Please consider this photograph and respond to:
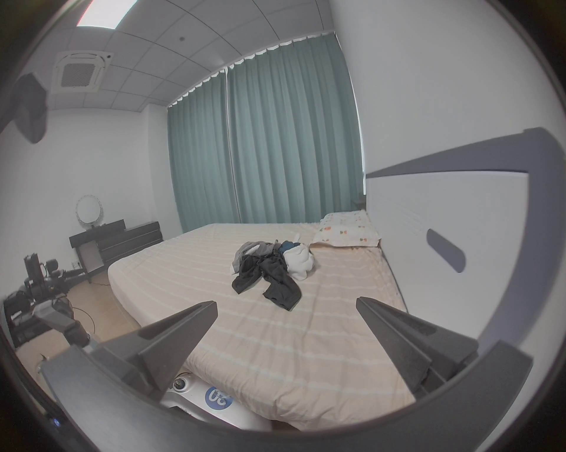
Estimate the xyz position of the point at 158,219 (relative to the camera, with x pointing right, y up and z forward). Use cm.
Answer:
(-239.5, 13.5, 245.2)

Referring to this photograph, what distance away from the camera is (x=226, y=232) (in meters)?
1.563

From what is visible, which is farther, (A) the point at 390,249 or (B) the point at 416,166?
(A) the point at 390,249

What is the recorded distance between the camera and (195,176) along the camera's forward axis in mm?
2410

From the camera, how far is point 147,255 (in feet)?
3.558

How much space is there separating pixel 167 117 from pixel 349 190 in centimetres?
375.2

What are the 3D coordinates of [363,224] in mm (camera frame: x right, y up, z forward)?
(551, 13, 973)

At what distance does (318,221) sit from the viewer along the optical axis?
189.6 cm

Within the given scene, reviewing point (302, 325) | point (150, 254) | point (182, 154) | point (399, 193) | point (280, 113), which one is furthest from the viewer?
point (182, 154)

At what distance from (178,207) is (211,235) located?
2012 millimetres

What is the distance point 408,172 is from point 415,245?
22.6cm

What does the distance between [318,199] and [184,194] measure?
8.190 feet

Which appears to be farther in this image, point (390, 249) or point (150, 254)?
point (150, 254)

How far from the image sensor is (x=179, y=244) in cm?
130.6

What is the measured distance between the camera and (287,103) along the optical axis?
5.191 feet

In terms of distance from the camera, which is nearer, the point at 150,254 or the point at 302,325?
the point at 302,325

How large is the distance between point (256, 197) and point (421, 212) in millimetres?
1970

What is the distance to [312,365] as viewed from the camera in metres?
0.281

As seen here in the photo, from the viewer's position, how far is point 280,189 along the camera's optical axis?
1.943 metres

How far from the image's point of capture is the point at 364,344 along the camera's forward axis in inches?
12.11

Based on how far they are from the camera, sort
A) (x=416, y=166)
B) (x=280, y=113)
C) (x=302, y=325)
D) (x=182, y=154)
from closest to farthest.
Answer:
(x=416, y=166)
(x=302, y=325)
(x=280, y=113)
(x=182, y=154)

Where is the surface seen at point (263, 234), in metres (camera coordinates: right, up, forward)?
(-0.169, -0.073, 1.386)

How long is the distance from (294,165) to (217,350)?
185.5 centimetres
